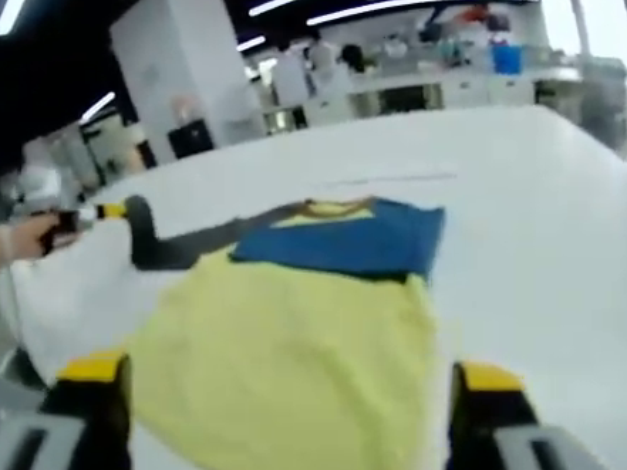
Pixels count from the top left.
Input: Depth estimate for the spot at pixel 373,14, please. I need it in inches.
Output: 198.1 in, roughly.
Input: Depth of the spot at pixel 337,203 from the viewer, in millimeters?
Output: Roughly 506 mm.
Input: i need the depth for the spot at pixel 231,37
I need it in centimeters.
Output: 283.7 cm.
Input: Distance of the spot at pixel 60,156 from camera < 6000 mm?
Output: yes
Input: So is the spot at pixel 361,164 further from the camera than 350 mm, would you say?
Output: yes
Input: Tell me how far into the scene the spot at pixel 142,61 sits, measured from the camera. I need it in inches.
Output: That's 93.9 in.
